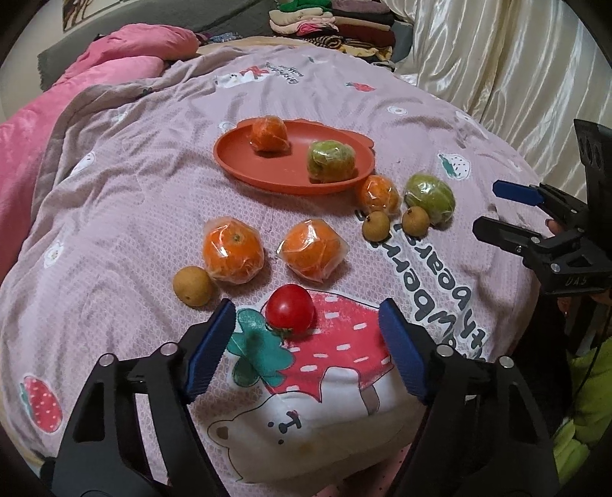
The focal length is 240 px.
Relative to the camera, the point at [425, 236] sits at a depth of 19.6 cm.
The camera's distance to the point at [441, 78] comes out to 101.5 cm.
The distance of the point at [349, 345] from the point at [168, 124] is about 33.2 cm.
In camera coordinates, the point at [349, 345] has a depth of 13.7 cm.
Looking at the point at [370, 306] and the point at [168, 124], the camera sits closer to the point at [370, 306].
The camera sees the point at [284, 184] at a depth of 17.2 cm.
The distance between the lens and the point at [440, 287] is 16.3 cm.
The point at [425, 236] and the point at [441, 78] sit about 151.1 cm from each other.
